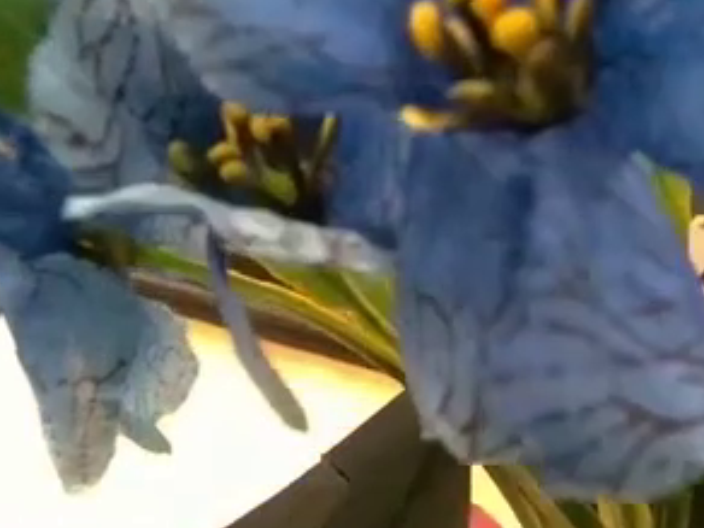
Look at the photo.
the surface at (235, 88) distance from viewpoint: 6.9 centimeters
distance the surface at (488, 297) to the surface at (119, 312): 4.9 centimeters
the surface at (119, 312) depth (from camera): 9.5 centimeters
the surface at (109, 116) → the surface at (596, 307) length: 5.3 centimeters
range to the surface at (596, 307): 6.0 centimeters
